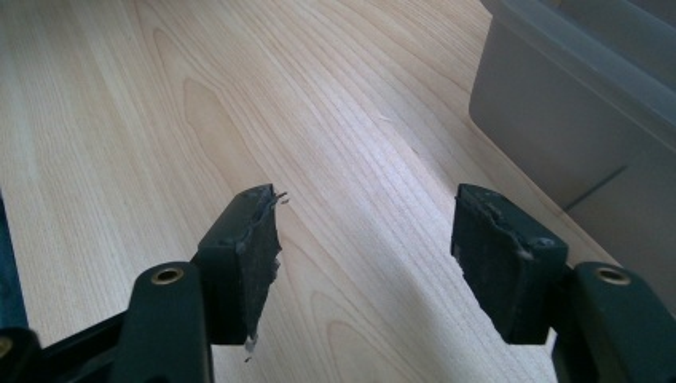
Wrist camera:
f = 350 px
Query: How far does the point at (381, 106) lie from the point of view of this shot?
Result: About 194 millimeters
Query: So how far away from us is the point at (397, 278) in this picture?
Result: About 157 millimeters
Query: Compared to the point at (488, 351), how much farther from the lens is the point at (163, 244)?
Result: About 38 millimeters
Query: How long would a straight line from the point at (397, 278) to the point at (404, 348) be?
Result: About 29 millimeters
